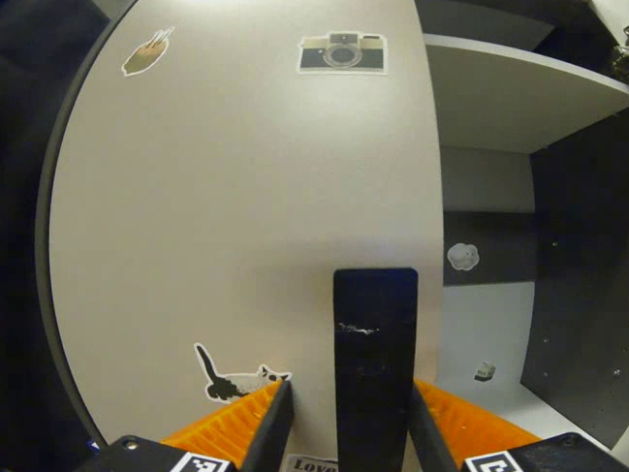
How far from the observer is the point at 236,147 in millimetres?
153

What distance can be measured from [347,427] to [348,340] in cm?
4.7

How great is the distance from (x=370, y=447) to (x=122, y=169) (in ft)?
0.703

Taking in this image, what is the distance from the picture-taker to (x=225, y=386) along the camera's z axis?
14.6cm

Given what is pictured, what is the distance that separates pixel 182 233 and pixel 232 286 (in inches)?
1.64

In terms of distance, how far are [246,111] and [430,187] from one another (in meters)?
0.107

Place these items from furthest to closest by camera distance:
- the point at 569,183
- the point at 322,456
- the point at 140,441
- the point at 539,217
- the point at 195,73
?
the point at 539,217, the point at 569,183, the point at 195,73, the point at 322,456, the point at 140,441

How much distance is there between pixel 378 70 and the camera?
0.148 m

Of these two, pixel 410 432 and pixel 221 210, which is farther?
pixel 221 210

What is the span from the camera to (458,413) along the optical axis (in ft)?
0.284

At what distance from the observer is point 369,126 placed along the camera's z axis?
146 mm

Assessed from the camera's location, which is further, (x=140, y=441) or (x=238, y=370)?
(x=238, y=370)

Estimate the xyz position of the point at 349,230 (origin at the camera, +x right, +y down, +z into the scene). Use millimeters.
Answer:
(16, -3, 143)

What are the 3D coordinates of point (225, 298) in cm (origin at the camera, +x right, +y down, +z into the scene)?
(-4.5, 3.5, 14.8)

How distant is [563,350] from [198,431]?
17.76 inches

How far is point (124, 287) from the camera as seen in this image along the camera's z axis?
156 mm

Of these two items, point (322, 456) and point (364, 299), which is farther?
point (322, 456)

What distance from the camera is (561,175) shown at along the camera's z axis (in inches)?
12.82

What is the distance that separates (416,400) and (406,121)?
14.8cm

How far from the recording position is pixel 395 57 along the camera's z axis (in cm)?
14.7

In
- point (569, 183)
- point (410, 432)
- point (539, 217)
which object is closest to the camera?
point (410, 432)

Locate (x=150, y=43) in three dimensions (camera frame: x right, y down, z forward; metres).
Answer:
(-0.132, -0.168, 0.169)

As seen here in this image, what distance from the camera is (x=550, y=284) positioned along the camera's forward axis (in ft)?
1.187
